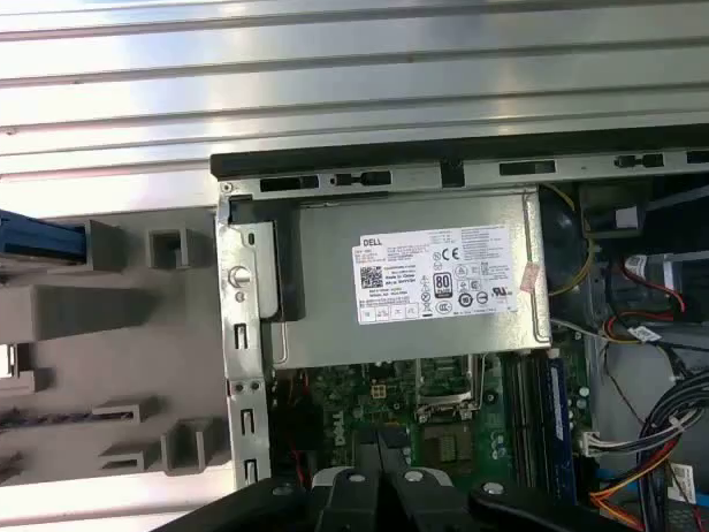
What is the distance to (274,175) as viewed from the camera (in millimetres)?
211

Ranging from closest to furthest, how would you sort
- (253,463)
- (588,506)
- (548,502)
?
1. (548,502)
2. (253,463)
3. (588,506)

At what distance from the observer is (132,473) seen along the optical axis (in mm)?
362

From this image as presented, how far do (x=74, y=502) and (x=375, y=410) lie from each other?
0.256m

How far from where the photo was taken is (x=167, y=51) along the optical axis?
15.04 inches

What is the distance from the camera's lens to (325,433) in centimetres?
35.1

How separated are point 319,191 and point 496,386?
0.235m

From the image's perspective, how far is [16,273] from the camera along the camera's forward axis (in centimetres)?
35.5

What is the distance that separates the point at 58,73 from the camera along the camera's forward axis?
0.378 meters

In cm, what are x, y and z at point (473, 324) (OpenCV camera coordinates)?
(5.7, 2.8, 22.0)

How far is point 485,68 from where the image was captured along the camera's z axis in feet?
1.283

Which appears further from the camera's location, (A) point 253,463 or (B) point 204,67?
(B) point 204,67

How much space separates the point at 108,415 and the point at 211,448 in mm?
84

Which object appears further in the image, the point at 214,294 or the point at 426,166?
the point at 214,294

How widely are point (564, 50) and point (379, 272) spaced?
12.14 inches

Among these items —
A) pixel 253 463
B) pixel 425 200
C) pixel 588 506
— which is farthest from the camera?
pixel 588 506

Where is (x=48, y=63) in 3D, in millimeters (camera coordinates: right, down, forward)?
(-257, -170, 379)

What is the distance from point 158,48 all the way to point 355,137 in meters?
0.182

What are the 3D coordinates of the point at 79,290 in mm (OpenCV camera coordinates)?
(-165, 15, 270)

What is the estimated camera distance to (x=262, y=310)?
0.206m

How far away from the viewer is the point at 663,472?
31.5 centimetres

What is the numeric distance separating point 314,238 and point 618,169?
148 millimetres

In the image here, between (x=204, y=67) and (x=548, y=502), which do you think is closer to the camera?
(x=548, y=502)
